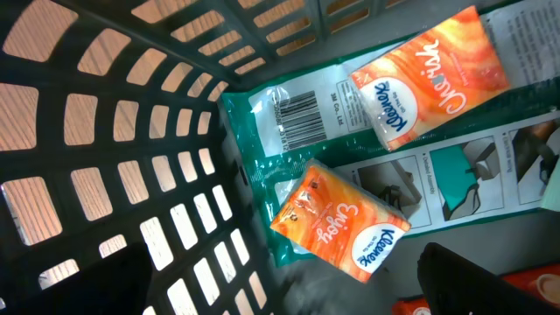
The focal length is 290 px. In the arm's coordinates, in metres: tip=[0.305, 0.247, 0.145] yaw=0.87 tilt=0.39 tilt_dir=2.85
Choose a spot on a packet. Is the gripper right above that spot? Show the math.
Packet: pixel (333, 218)
Spot straight below the gripper: (302, 198)
Error right in the image: about 0.020 m
Error up in the image: about -0.012 m
Image right, in the arm's axes = (cos(yaw), sin(yaw)) = (cos(0.87), sin(0.87)) = (0.645, 0.764)
Image up, in the arm's axes = (-sin(yaw), cos(yaw)) = (-0.764, 0.645)
Move = error right * image right + error up * image up = 0.020 * (0.645, 0.764) + (-0.012) * (-0.764, 0.645) = (0.022, 0.008) m
New position = tip + move = (0.305, 0.247) + (0.022, 0.008) = (0.327, 0.255) m
Distance to move = sqrt(0.022^2 + 0.008^2) = 0.023 m
Lined up (within 0.02 m)? 0.023 >= 0.02, so no
